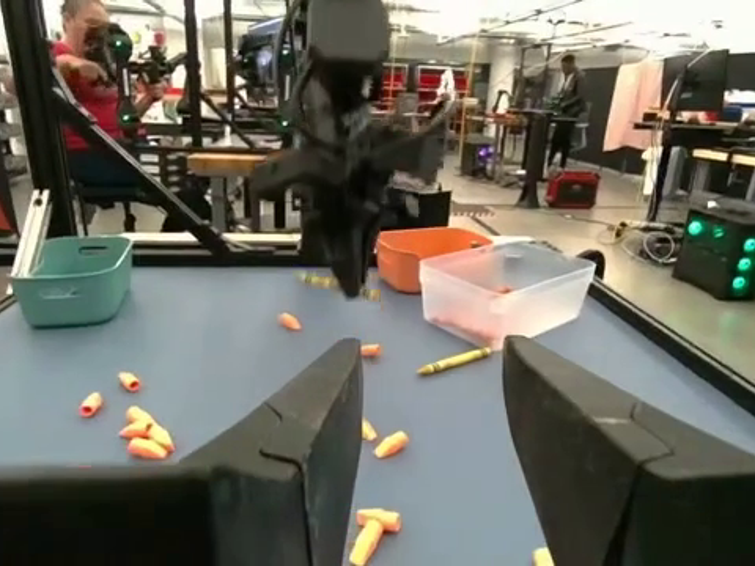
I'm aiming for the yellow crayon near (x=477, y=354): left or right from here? Right for the yellow crayon near (x=477, y=354).
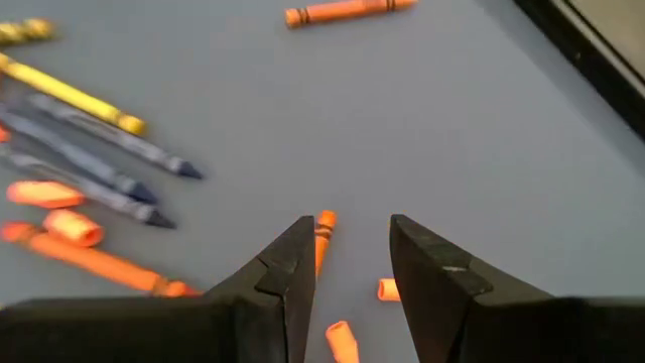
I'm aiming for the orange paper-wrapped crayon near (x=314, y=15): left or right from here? Left for the orange paper-wrapped crayon near (x=314, y=15).
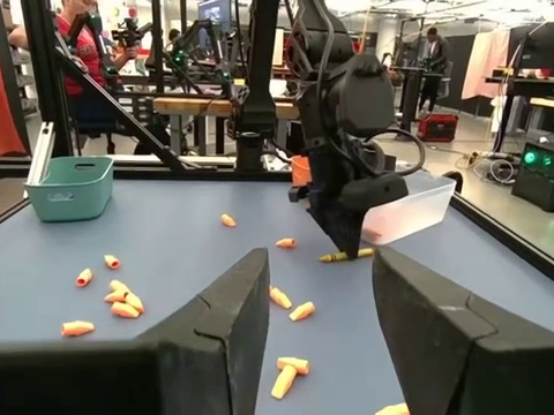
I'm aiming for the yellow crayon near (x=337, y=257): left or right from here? Right for the yellow crayon near (x=337, y=257).
